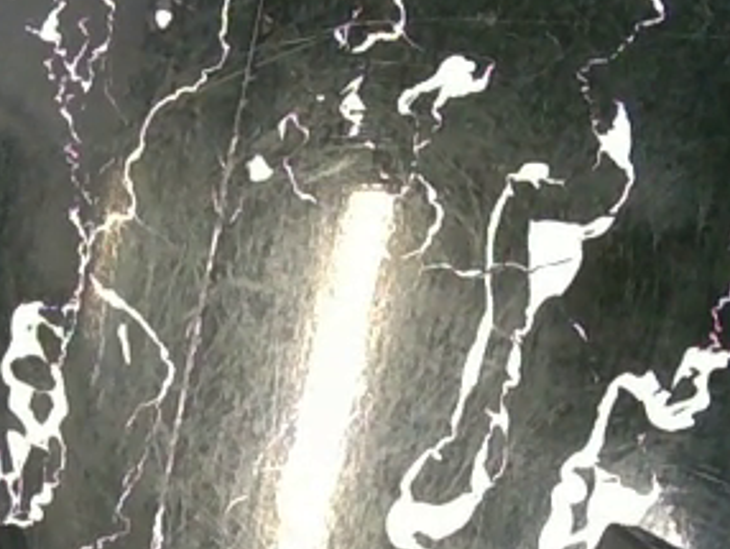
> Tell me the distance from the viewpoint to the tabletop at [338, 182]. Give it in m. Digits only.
0.259
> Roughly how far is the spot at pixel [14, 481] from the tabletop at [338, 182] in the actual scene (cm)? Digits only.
14.2
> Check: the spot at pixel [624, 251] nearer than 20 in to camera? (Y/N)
Y
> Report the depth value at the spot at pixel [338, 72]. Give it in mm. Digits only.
258
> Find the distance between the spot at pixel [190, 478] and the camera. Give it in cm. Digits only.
28.0
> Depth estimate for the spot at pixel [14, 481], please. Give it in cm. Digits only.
30.4
